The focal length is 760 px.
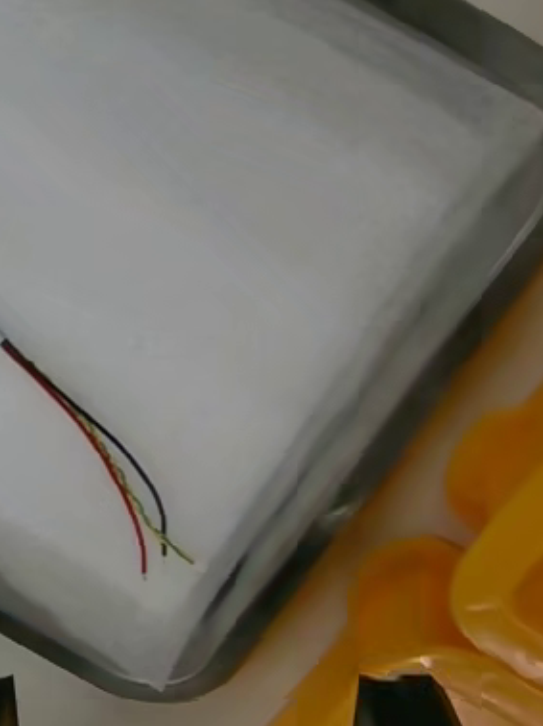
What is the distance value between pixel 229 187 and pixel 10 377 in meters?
0.106

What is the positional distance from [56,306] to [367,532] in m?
0.138

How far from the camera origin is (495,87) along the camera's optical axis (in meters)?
0.223

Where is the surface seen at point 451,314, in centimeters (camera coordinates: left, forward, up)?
(-5.2, 22.9, 1.5)

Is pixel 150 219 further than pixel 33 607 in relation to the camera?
No

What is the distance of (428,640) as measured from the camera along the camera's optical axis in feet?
0.732

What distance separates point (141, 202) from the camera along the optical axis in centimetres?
24.3

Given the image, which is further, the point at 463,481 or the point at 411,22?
the point at 463,481

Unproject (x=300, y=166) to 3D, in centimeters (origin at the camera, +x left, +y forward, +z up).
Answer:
(-0.9, 23.5, 6.1)

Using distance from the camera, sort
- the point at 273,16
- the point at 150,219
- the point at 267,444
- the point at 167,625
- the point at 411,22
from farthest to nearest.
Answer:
the point at 167,625 > the point at 267,444 > the point at 150,219 > the point at 273,16 > the point at 411,22

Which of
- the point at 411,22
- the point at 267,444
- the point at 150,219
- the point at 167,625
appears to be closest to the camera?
the point at 411,22

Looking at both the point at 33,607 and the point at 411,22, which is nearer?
the point at 411,22

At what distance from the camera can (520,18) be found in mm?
221

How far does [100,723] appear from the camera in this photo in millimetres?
331

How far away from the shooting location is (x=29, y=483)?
28.3cm

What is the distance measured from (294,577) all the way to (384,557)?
0.131 feet

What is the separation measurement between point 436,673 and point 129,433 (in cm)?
12.5

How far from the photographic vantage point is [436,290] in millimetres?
243

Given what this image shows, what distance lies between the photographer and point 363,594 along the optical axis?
0.281 m

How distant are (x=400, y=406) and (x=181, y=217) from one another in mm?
91

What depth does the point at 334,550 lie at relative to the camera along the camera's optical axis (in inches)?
11.23

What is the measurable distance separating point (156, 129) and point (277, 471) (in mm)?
123

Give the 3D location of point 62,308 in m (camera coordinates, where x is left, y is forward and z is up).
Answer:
(0.073, 0.257, 0.019)
